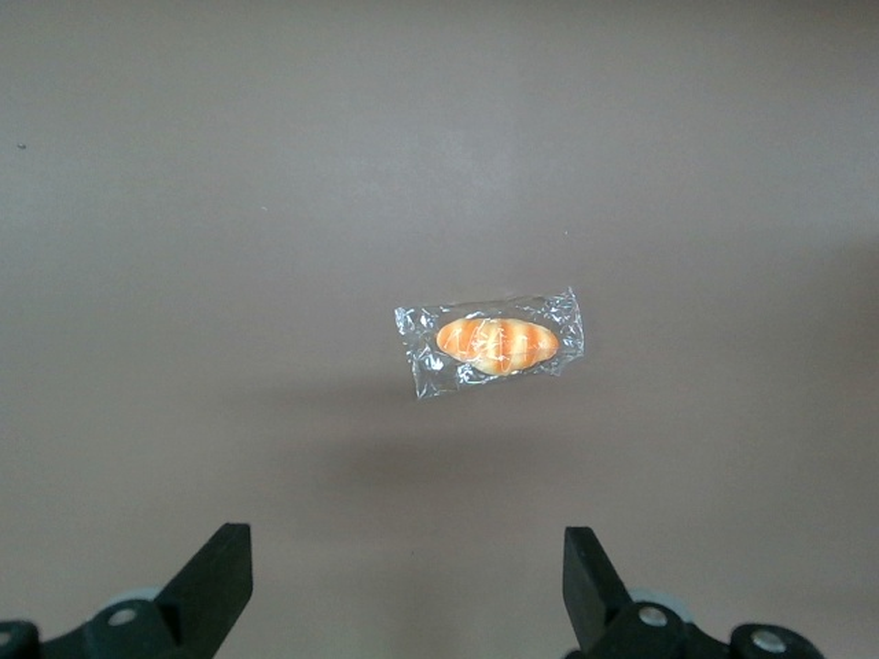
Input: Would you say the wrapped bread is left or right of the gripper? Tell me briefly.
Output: The lateral correction needed for the wrapped bread is to the right.
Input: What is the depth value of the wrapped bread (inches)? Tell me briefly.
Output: In this image, the depth of the wrapped bread is roughly 23.3 in.
